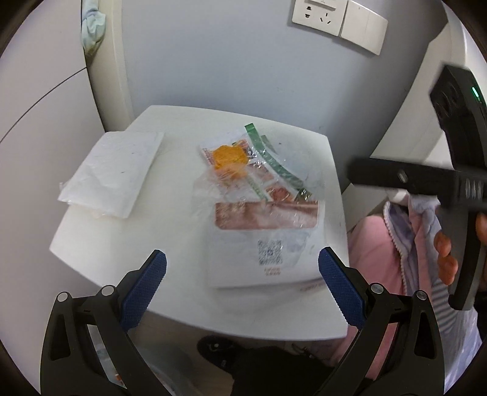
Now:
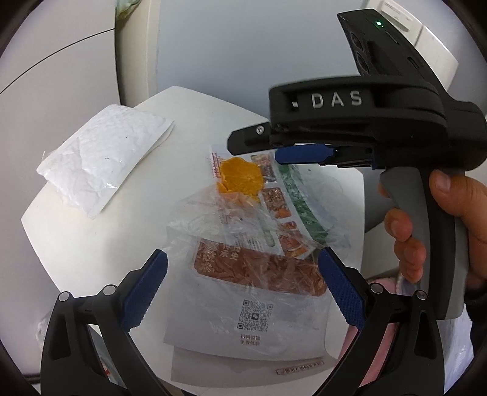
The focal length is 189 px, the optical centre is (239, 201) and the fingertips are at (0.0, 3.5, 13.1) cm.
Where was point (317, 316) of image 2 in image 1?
[317, 243]
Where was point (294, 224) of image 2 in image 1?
[277, 182]
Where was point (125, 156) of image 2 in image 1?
[137, 166]
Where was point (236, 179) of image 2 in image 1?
[226, 162]
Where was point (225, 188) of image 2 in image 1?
[220, 169]
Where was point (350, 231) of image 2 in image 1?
[324, 177]
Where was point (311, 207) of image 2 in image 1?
[288, 168]
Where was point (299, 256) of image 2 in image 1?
[288, 202]
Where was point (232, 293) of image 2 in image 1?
[248, 238]
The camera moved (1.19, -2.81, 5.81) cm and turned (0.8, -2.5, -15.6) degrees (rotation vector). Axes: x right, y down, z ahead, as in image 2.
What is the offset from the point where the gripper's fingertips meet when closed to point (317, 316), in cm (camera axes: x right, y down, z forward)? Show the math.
Match in image 1: (317, 243)
Lens distortion: too large to triangulate
Depth ≈ 13.3 cm
Right of the camera ≈ 6.9 cm
Down from the camera ≈ 10.1 cm
Offset = (right, down, depth) − fingertips = (6.9, 10.1, 13.3) − (0.0, 3.5, 13.1) = (6.9, 6.6, 0.2) cm
Between the fingers? no
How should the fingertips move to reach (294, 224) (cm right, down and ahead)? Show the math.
Match in image 1: (277, 182)
Lens distortion: small
Without the rotation = (277, 182) rotated by (-0.8, 2.5, 15.6) degrees = (289, 197)
Parallax in y = 197 − 224 = -27 px
Pixels from centre = 197 − 201 = -4 px
Depth = (focal length × move down − pixels from centre × move ahead) ÷ parallax = (189 × (-2.81) − (-4) × 5.81) ÷ (-27) = (-531.09 − (-23.24)) ÷ (-27) = -507.85 ÷ (-27) = 18.8 cm
Right of the camera ≈ 5.7 cm
Down from the camera ≈ 2.4 cm
Offset = (right, down, depth) − fingertips = (5.7, 2.4, 18.8) − (0.0, 3.5, 13.1) = (5.7, -1.1, 5.7) cm
Between the fingers? no
